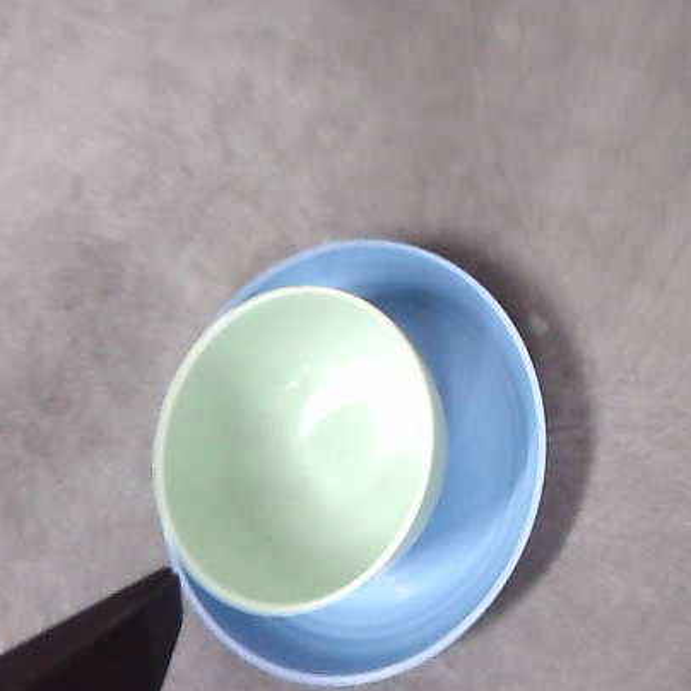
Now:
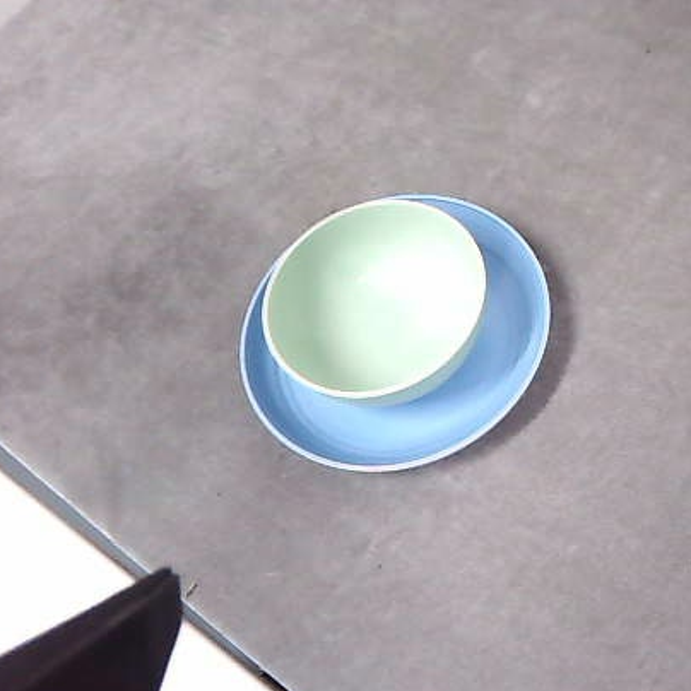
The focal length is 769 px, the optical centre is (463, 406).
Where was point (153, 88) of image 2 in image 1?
[37, 98]
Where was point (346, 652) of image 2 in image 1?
out of view
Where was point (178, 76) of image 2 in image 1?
[62, 75]
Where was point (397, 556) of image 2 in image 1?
out of view
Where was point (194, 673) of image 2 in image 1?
out of view
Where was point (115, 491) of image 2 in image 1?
hidden
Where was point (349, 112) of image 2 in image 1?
[263, 96]
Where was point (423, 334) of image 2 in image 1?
[383, 453]
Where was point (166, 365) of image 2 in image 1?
[101, 499]
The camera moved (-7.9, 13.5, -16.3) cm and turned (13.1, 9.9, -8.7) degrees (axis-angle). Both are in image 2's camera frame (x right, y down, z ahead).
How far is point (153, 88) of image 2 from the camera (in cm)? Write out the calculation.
In image 1: (37, 98)
Lens distortion: small
Without the rotation = (37, 98) rotated by (-13.1, -9.9, 8.7) degrees = (-72, 194)
Parallax in x = -72 − 153 = -225 px
Pixels from centre = -72 − 463 = -535 px
Depth = (focal length × move right − pixels from centre × move ahead) / parallax = (769 × (-7.9) − (-535) × (-16.3)) / (-225) = (-6075.1 − 8720.5) / (-225) = -14795.6 / (-225) = 65.8 cm
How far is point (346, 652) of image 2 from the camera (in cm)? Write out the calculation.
In image 1: out of view, so can't triangulate
Depth ≈ 42.6 cm
